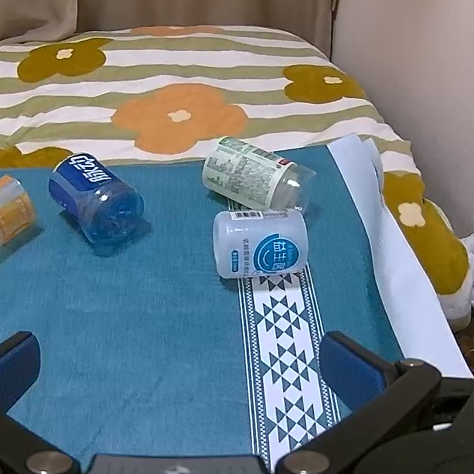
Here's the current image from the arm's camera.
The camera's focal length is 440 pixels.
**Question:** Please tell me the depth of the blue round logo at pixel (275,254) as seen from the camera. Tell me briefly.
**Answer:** 36.1 cm.

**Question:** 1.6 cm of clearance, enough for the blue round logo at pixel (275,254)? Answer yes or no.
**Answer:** No

